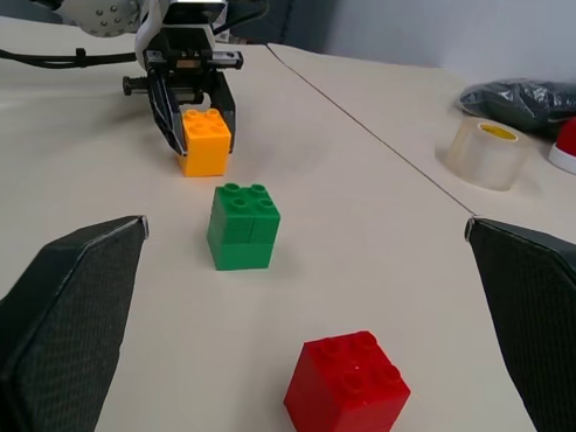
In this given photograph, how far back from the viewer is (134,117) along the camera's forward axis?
40.8cm

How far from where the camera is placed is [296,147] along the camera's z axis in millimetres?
435

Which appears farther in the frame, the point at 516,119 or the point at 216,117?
the point at 516,119

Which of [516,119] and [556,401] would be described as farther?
[516,119]

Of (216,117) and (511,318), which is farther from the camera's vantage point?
(216,117)

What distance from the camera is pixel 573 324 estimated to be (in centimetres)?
6.8

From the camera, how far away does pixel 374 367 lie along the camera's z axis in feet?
0.577

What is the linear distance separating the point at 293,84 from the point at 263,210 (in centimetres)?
40.2

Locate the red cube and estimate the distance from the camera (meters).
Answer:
(347,398), 0.163 meters

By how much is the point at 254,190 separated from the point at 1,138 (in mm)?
206

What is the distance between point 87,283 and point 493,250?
7.5cm

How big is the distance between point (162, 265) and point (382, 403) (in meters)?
0.143

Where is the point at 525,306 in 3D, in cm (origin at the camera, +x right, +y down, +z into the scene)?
(4.1, 1.6, 8.0)

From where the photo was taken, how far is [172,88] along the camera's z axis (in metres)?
0.360

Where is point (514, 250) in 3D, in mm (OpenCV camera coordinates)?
(41, 6, 84)

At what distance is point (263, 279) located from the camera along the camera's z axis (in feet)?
0.875

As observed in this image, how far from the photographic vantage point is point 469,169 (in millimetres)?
458

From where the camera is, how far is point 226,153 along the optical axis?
1.128 ft
